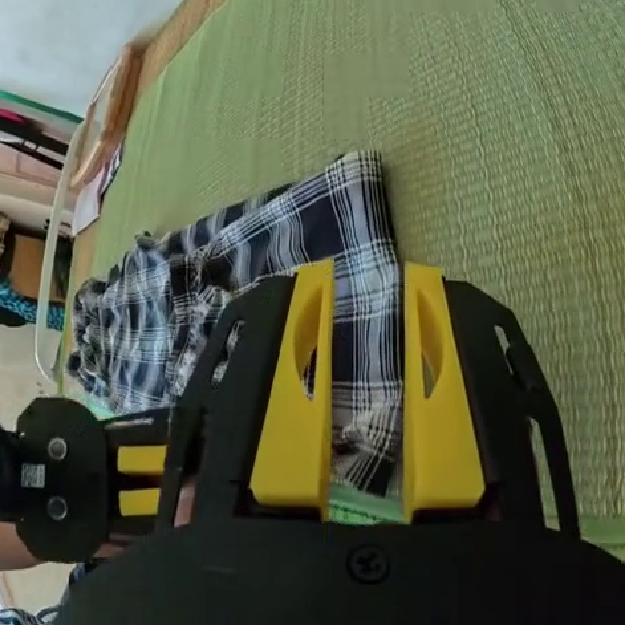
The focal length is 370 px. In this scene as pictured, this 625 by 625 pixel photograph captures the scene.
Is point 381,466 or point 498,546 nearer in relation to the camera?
point 498,546

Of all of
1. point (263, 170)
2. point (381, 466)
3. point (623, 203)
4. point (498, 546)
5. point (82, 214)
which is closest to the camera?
point (498, 546)

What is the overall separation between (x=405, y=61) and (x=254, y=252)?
20.0 cm

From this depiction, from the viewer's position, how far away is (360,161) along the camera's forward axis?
23.1 centimetres

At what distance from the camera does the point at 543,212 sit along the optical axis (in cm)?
16.8

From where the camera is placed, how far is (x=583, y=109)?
0.491ft

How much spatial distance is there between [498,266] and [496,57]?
0.144m

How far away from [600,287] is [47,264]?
4.401ft

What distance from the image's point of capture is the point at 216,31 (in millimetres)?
523

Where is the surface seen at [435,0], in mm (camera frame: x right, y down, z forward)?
(92, -253, 224)

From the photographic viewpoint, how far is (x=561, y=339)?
158 millimetres

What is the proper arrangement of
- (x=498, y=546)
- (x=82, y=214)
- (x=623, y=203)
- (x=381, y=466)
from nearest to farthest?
(x=498, y=546), (x=623, y=203), (x=381, y=466), (x=82, y=214)

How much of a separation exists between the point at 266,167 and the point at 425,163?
18.5cm

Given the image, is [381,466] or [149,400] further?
[149,400]

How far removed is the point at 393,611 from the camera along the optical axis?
0.042 meters

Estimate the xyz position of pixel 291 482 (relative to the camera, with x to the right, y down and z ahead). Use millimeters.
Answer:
(-5, 31, 66)

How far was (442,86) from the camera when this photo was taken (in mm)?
218

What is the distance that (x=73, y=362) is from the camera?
2.400 ft

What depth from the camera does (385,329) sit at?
219mm

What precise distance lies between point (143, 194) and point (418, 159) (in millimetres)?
565

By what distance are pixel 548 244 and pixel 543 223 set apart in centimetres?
1.2

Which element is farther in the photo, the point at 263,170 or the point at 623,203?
the point at 263,170

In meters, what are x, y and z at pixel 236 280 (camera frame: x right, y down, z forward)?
(-0.069, -0.028, 0.335)
